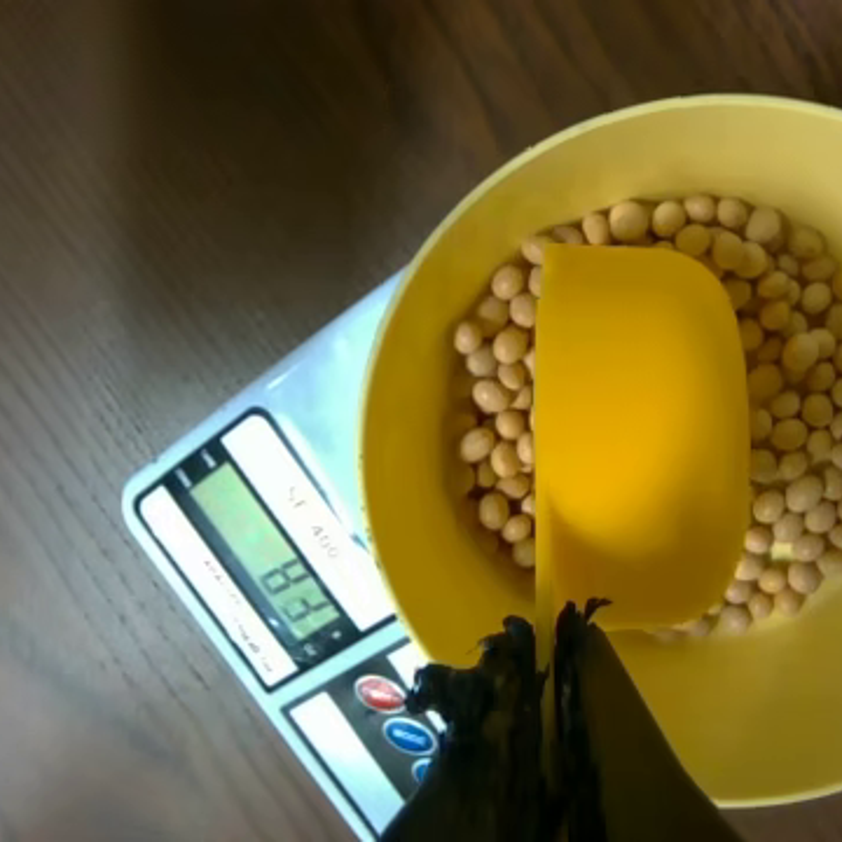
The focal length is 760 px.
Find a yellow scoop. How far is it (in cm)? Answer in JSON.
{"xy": [637, 433], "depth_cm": 12.1}
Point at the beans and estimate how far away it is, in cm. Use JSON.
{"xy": [826, 352], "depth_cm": 15.4}
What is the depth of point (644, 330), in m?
0.125
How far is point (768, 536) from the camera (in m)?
0.163
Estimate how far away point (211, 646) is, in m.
0.236
